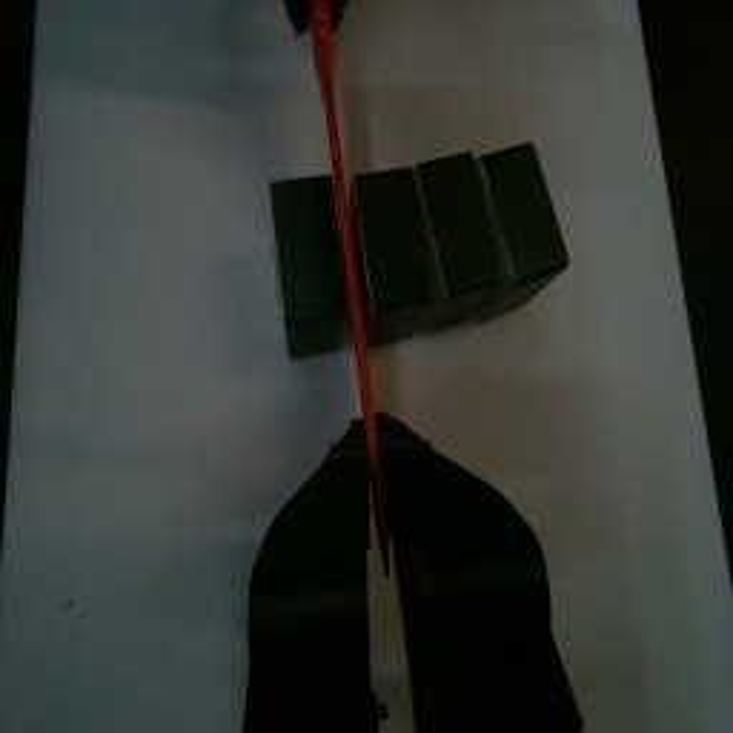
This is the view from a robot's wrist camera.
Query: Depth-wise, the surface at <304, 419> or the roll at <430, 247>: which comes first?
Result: The roll at <430, 247>
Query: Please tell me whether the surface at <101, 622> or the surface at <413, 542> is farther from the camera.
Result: The surface at <101, 622>
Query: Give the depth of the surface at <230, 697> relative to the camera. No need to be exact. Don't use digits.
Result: One hundred thirty-three millimetres
